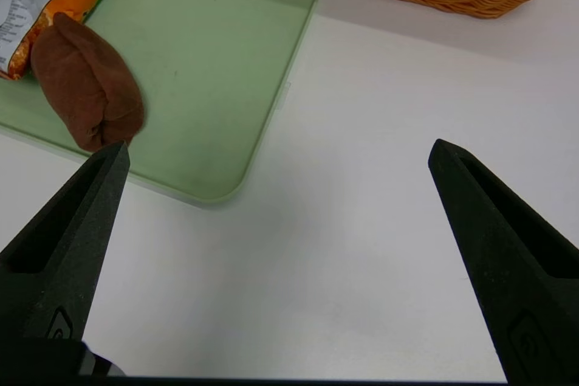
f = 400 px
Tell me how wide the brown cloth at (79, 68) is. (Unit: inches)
2.8 inches
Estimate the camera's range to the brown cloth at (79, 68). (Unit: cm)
32.1 centimeters
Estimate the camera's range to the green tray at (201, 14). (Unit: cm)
40.9 centimeters
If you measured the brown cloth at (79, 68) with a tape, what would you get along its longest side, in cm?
12.4 centimeters
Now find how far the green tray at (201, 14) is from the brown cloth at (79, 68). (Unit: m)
0.149 meters
